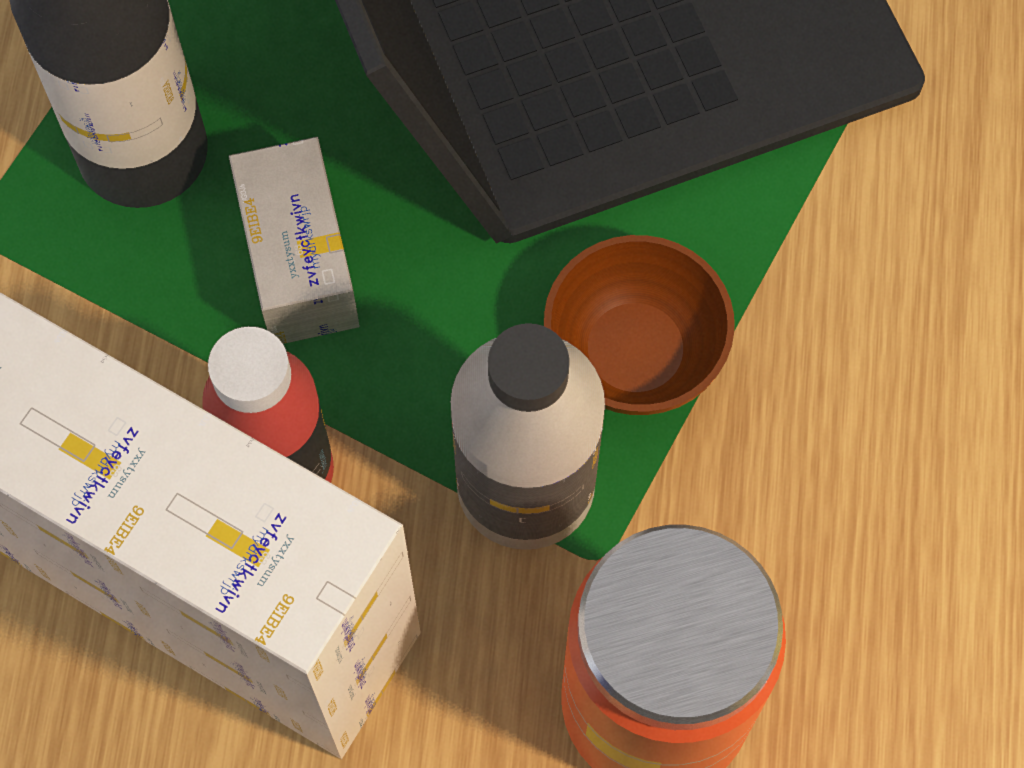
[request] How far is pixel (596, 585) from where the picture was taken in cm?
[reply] 75 cm
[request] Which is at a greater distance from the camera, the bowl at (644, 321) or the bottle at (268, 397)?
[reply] the bowl
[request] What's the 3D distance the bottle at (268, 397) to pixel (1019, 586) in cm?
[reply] 33 cm
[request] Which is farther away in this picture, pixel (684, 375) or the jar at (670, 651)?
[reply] pixel (684, 375)
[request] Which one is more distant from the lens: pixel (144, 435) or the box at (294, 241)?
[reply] the box at (294, 241)
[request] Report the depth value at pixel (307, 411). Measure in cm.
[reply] 82 cm
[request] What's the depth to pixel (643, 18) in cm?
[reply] 97 cm
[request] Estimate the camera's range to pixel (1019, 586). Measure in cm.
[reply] 89 cm
